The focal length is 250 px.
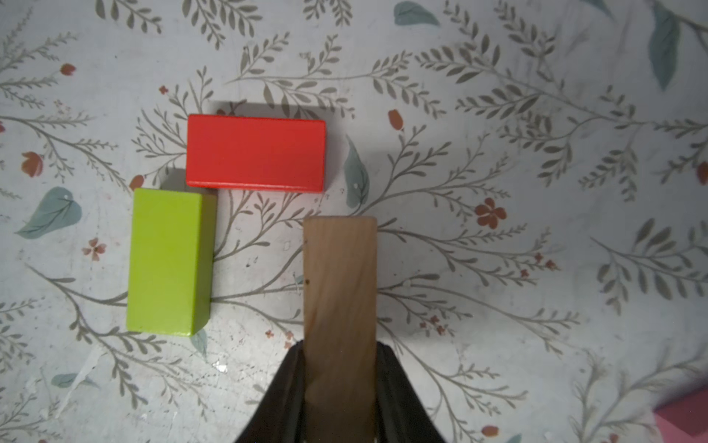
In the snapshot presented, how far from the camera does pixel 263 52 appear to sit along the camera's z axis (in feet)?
0.400

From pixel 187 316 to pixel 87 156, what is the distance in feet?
0.300

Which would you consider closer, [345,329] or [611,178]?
[345,329]

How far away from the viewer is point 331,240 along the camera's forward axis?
82 mm

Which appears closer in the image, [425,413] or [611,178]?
[425,413]

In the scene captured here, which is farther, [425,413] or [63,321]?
[63,321]

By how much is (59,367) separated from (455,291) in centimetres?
20.4

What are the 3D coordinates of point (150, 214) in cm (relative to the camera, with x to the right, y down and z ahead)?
(-8.5, -0.1, 10.9)

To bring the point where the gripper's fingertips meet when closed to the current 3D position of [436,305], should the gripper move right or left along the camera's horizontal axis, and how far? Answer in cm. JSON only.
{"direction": "right", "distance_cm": 4.6}

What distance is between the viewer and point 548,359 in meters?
0.125

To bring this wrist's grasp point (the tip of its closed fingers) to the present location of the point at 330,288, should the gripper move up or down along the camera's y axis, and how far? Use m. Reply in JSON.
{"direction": "up", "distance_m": 0.029}

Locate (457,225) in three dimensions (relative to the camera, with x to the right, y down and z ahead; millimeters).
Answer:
(57, 4, 124)

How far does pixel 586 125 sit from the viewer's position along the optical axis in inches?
4.83

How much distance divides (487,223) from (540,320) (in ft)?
0.176

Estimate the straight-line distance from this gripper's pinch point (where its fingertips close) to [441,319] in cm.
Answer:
5.7

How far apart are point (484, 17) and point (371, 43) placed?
0.057 metres

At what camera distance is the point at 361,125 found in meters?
0.123

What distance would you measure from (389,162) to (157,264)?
0.377 feet

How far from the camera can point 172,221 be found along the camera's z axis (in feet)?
0.357

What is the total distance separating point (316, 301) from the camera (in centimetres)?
8.2

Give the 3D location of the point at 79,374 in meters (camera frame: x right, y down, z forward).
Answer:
(-0.134, 0.075, 0.126)

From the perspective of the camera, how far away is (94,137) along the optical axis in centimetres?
12.3

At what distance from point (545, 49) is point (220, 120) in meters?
0.159

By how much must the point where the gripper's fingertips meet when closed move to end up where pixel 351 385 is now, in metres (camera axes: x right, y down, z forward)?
(0.002, 0.001, -0.014)

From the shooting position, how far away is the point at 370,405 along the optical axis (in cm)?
8.1
